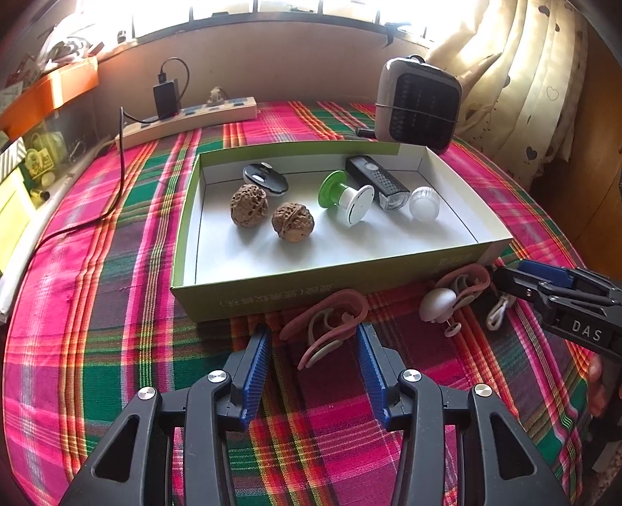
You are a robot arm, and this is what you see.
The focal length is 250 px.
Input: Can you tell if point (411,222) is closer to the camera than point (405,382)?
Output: Nope
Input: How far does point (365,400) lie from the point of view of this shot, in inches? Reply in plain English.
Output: Somewhere near 4.2 inches.
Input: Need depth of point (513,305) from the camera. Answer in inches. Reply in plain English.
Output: I'd say 5.9 inches.
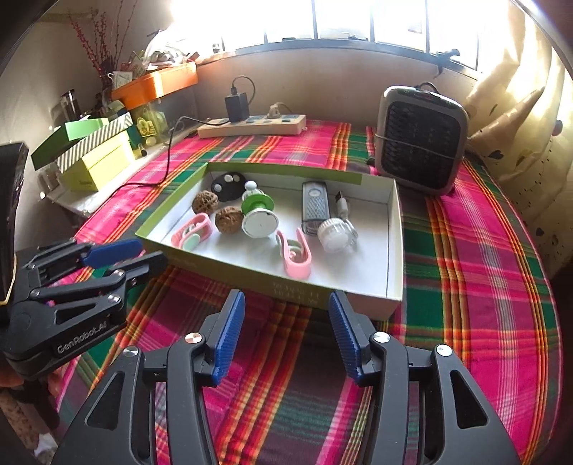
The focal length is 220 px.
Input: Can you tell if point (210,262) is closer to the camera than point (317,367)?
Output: Nope
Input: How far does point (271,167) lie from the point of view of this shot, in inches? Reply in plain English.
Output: Somewhere near 9.9 inches.
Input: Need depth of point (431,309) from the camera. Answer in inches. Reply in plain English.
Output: I'd say 5.8 inches.
